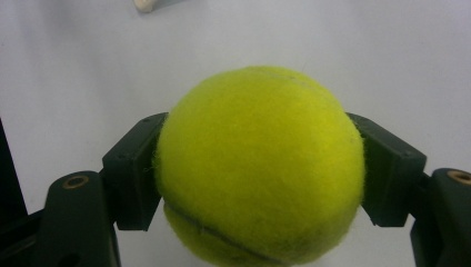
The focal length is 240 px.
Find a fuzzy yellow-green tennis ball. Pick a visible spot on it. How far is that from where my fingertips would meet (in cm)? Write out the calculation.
Where the fingertips would meet: at (254, 147), depth ≈ 11.2 cm
Fuzzy yellow-green tennis ball: at (260, 161), depth ≈ 6.4 cm
Forward = object depth − fingertip depth = 6.4 − 11.2 = -4.8 cm
Right of the fingertips ≈ -0.2 cm
Down from the fingertips ≈ 0.1 cm
Total distance = √(forward² + right² + down²) = √((-4.8)² + (-0.2)² + 0.1²) = 4.8 cm
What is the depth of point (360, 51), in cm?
18.2
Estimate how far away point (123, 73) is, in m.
0.202
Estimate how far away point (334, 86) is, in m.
0.182
